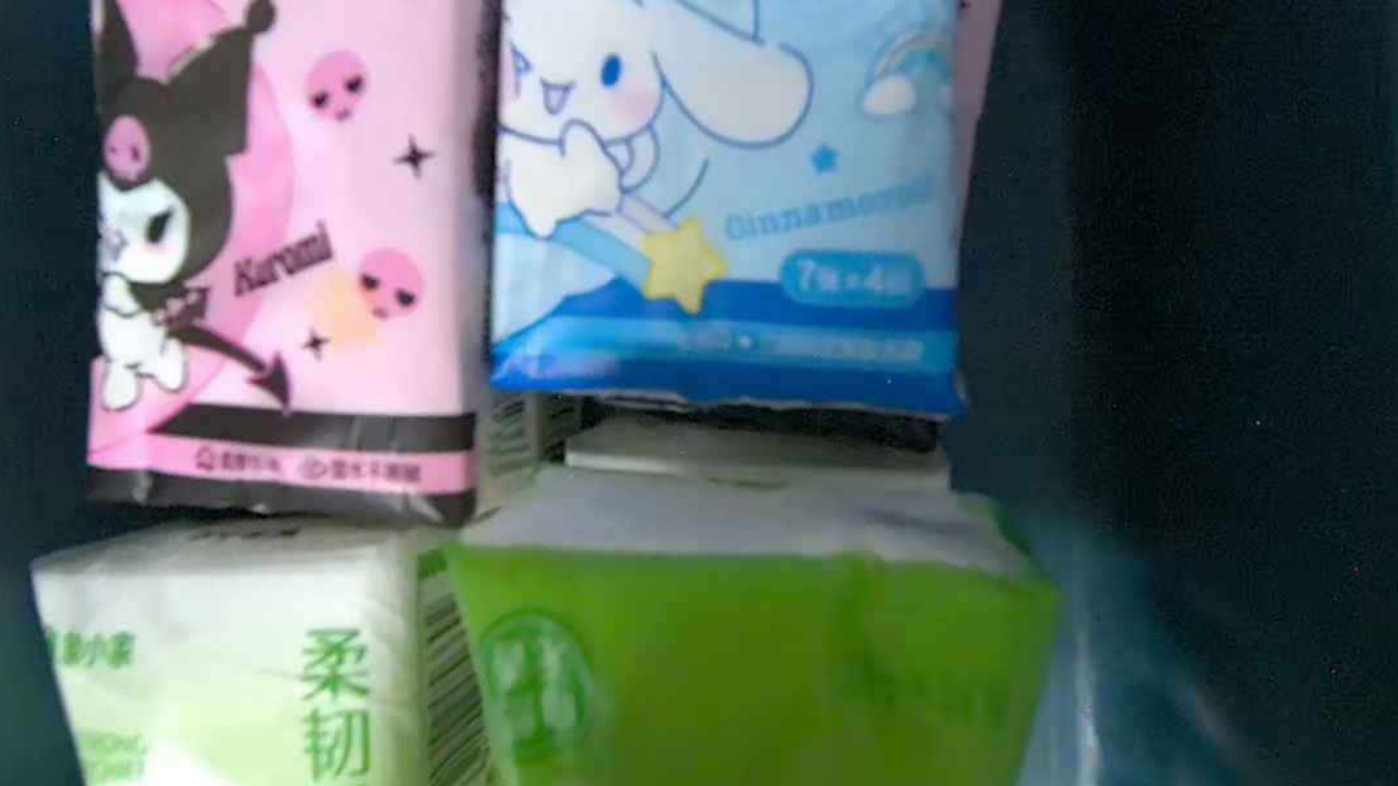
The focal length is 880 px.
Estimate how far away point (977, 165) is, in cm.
14.6
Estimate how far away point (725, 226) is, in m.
0.093
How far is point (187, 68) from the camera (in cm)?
10.2
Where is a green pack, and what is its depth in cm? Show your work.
Position in the image: (760, 666)
Edges: (498, 774), (1017, 774)
Apparent size = 1017 - 498 = 519 px
Physical size ≈ 4.4 cm
Distance from the camera = focal length · physical size / apparent size = 880 · 4.4 / 519 = 7.5 cm
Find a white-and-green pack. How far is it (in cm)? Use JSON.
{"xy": [267, 686], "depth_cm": 10.1}
